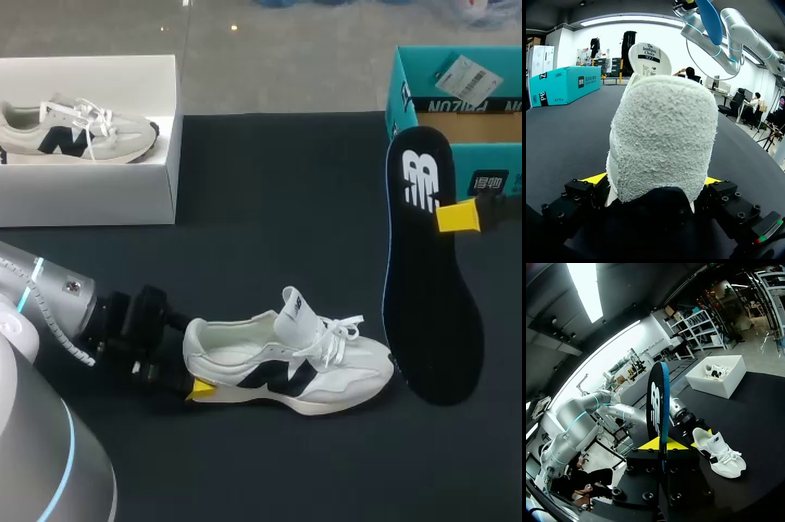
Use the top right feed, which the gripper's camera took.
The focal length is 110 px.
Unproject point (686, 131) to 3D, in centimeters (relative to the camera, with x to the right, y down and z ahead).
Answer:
(1.5, 0.1, 5.4)

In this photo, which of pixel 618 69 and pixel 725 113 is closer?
pixel 618 69

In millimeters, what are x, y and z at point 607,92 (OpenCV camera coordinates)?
(-276, -217, 589)

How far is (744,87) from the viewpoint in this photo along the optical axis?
314.3cm

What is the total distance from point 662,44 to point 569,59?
9.117 feet

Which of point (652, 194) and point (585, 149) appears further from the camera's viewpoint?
point (585, 149)

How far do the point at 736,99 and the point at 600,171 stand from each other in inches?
134.04

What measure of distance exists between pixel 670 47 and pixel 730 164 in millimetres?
3297

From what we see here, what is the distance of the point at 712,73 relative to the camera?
2960 millimetres

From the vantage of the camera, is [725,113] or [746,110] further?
[746,110]

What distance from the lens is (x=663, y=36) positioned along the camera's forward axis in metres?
2.343

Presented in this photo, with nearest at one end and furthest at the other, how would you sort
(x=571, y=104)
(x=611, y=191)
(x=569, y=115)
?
1. (x=611, y=191)
2. (x=569, y=115)
3. (x=571, y=104)

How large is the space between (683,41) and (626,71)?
188.9 cm

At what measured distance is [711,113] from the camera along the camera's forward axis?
0.055 meters

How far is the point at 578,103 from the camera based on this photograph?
1.219ft

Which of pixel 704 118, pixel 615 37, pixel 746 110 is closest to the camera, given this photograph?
pixel 704 118

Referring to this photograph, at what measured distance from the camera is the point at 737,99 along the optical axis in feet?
8.069

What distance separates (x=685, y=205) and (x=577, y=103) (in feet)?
1.548

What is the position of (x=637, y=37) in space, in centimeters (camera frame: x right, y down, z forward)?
(-44.4, -246.9, 231.2)

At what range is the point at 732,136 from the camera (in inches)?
11.04

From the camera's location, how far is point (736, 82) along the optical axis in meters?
3.081

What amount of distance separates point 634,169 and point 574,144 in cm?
17.3

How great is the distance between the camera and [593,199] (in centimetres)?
6.0
